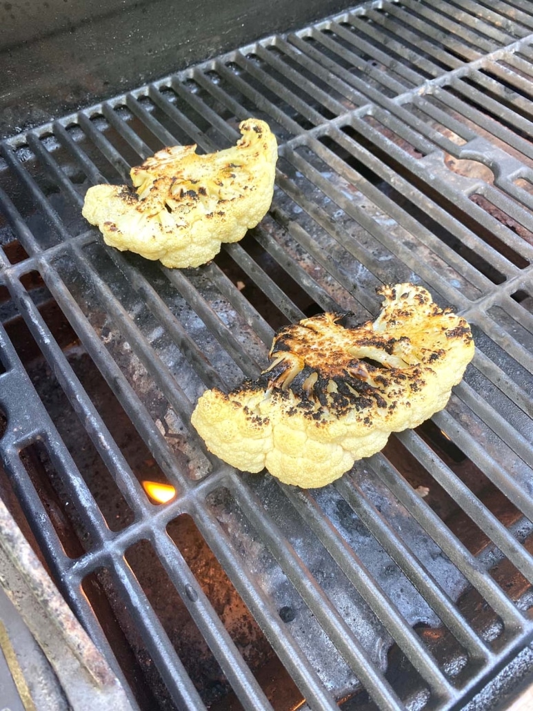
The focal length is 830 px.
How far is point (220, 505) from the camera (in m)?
0.452
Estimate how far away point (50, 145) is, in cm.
59.6
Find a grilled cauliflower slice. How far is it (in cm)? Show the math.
Location: (338, 390)
Edge pixels: (210, 450), (468, 326)
Apparent size = √((468 - 210)² + (450 - 326)²) = 286 px
Actual size ≈ 15.0 cm
Depth = focal length · actual size / apparent size = 830 · 15.0 / 286 = 43.5 cm
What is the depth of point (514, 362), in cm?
48.8
